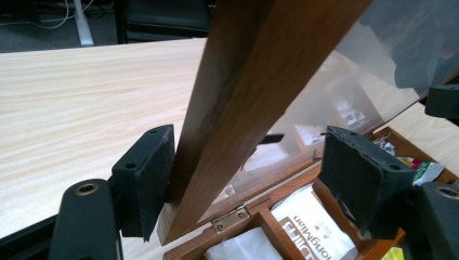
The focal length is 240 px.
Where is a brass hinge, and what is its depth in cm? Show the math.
Pixel: (232, 218)
Edges: (213, 227), (246, 210)
Size in pixels = √((246 − 213)² + (227 − 210)²) = 37 px
True size ≈ 2.3 cm
Distance = focal length × true size / size in pixels = 240 × 2.3 / 37 = 14.9 cm
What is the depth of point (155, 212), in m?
0.076
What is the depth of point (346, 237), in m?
0.164
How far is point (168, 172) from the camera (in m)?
0.087
